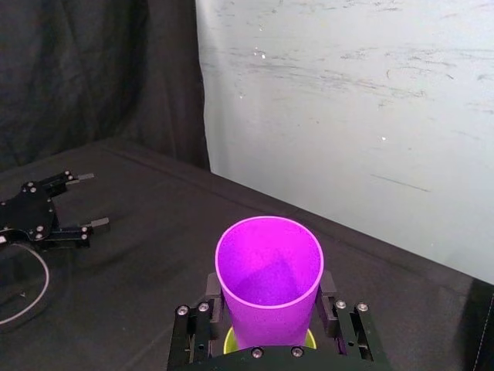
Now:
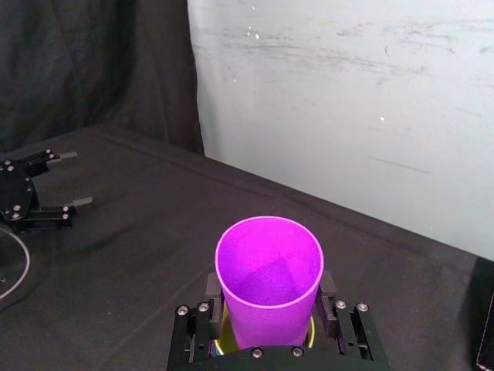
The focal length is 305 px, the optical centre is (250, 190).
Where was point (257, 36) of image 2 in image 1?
[263, 56]
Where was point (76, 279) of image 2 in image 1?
[91, 294]
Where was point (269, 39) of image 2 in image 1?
[275, 59]
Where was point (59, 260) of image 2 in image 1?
[74, 275]
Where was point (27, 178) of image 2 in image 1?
[48, 199]
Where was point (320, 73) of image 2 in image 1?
[324, 93]
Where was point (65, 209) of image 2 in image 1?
[84, 229]
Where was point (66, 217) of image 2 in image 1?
[85, 237]
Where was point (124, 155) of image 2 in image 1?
[134, 171]
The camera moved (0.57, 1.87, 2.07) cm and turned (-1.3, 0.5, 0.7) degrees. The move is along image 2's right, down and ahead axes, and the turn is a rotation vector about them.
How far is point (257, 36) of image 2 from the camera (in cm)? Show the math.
Same point in image 1: (263, 56)
Lens distortion: small
With the camera's turn undone = (263, 56) rotated by (1.3, -0.5, -0.7) degrees = (259, 48)
Parallax in y = 48 - 36 = 12 px
Pixels from centre = 48 - 190 = -142 px
Depth = (focal length * move down - pixels from centre * move ahead) / parallax = (305 * 1.87 - (-142) * 2.07) / 12 = (570.35 - (-293.94)) / 12 = 864.29 / 12 = 72.0 cm
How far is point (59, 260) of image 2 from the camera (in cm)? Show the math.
Same point in image 1: (74, 275)
Lens distortion: small
With the camera's turn undone = (74, 275) rotated by (1.3, -0.5, -0.7) degrees = (73, 270)
Parallax in x = 73 - 59 = 14 px
Pixels from centre = 73 - 250 = -177 px
Depth = (focal length * move right - pixels from centre * move ahead) / parallax = (305 * 0.57 - (-177) * 2.07) / 14 = (173.85 - (-366.39)) / 14 = 540.24 / 14 = 38.6 cm
